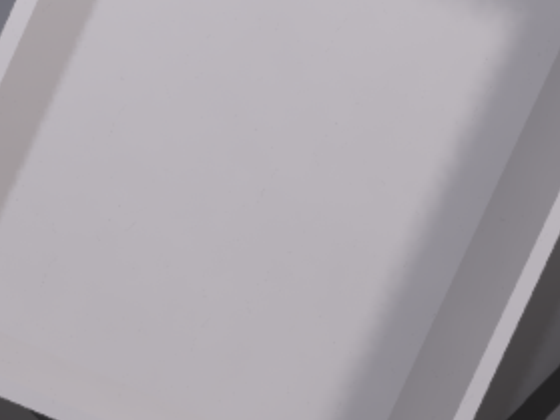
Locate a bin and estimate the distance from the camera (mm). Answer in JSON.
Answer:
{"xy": [302, 87], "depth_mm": 737}

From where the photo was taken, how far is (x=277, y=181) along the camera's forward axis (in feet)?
2.432

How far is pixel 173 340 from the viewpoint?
0.744 m

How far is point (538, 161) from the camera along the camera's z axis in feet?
2.350

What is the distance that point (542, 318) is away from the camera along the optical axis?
32.50 inches
